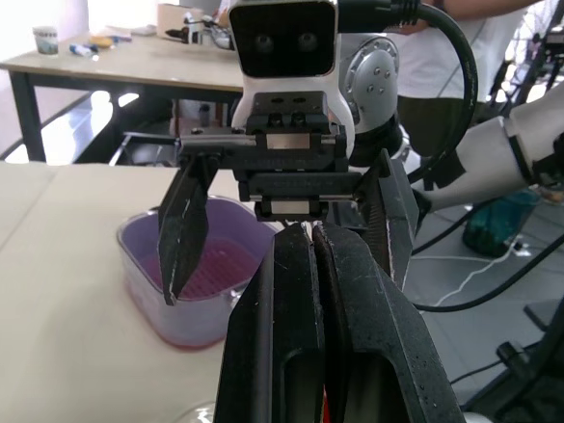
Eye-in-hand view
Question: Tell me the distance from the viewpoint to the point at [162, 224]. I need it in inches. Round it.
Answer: The depth is 6 inches.

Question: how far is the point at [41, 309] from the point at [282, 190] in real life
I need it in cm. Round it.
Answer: Somewhere around 32 centimeters.

